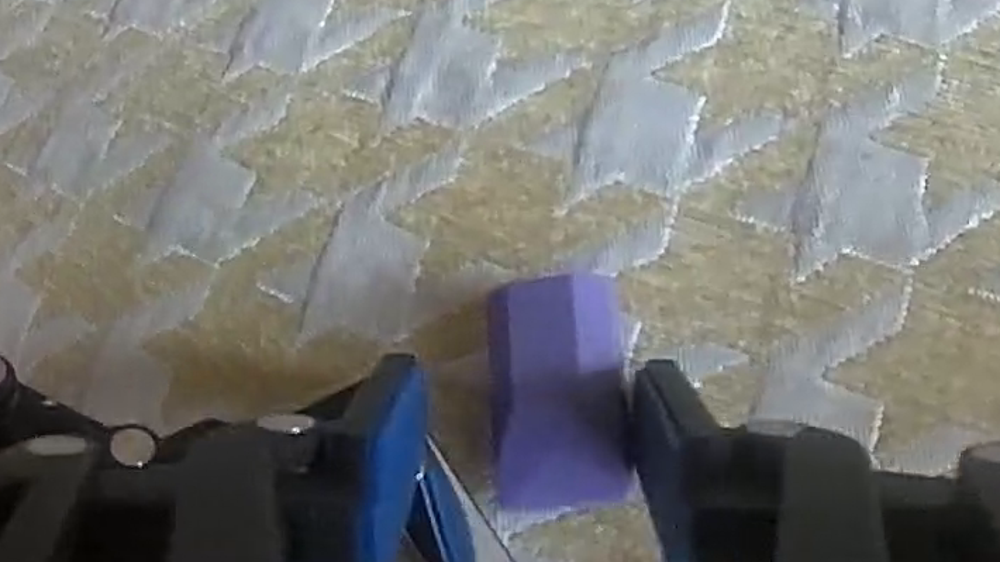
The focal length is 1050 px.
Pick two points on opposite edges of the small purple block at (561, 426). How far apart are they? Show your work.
True size ~ 3.7 cm
Endpoints: (554, 274), (566, 512)
Apparent size = sqrt((566 - 554)**2 + (512 - 274)**2) = 238 px
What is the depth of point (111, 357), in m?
0.205
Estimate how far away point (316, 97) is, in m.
0.221
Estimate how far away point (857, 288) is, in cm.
17.2
